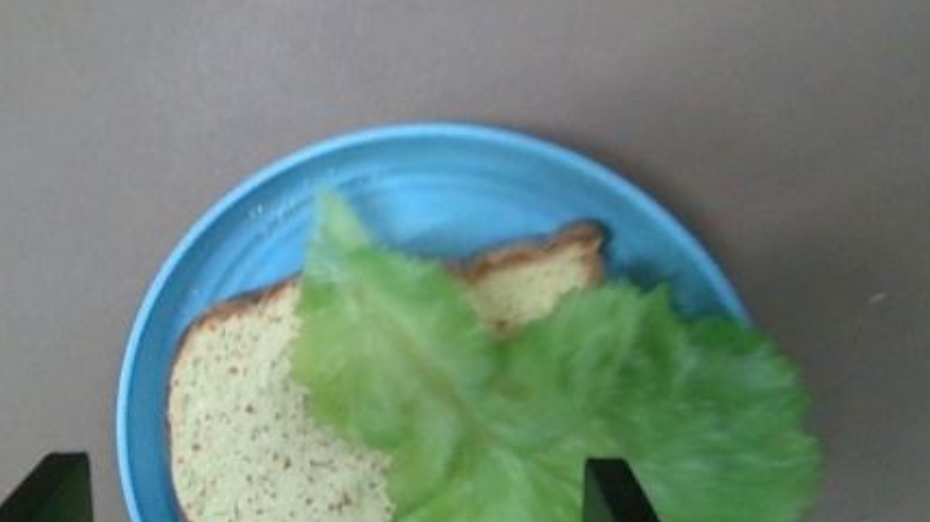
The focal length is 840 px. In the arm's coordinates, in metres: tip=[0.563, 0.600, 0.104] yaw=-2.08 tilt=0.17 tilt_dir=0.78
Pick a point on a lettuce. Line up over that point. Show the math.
Lettuce: at (486, 423)
Going straight down, the gripper lands at: (404, 368)
Offset right in the picture: about 0.024 m
Offset up in the picture: about -0.015 m
Picture right, in the arm's axes = (cos(yaw), sin(yaw)) = (cos(-2.08), sin(-2.08)) = (-0.487, -0.873)
Picture up, in the arm's axes = (-sin(yaw), cos(yaw)) = (0.873, -0.487)
Move = offset right * picture right + offset up * picture up = 0.024 * (-0.487, -0.873) + (-0.015) * (0.873, -0.487) = (-0.025, -0.014) m
New position = tip + move = (0.563, 0.600) + (-0.025, -0.014) = (0.538, 0.586) m
Distance to move = sqrt((-0.025)^2 + (-0.014)^2) = 0.029 m
Lined up to begin with (within 0.02 m)? 0.029 >= 0.02, so no
